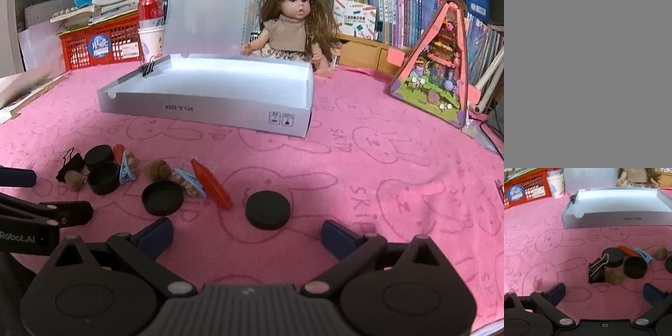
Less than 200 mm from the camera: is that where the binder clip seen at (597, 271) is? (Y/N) Y.
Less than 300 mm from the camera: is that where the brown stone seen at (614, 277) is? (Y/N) Y.
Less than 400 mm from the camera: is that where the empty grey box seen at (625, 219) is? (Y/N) Y.
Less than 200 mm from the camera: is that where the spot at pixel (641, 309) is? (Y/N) Y.
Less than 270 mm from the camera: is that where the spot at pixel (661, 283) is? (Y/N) Y.
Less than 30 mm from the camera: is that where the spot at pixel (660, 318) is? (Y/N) N.
